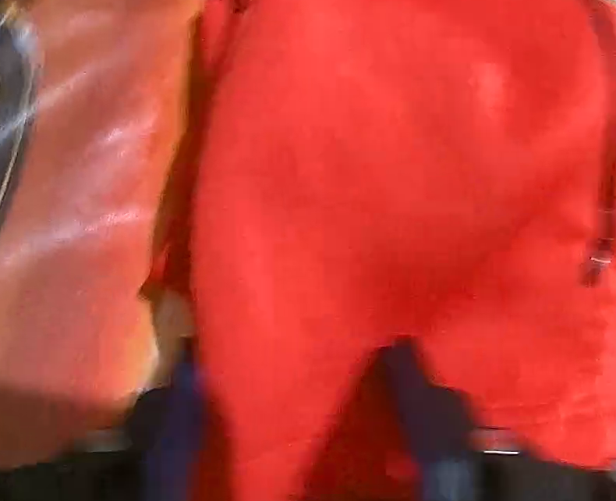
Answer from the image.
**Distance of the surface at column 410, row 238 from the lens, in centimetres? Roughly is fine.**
12cm

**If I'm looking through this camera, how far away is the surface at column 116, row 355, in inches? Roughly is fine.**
5in

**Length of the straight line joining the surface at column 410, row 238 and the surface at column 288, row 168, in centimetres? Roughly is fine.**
3cm

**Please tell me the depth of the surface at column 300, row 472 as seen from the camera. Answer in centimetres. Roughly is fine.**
11cm

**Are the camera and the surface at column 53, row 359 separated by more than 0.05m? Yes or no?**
yes

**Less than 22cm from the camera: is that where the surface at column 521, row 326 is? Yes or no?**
yes

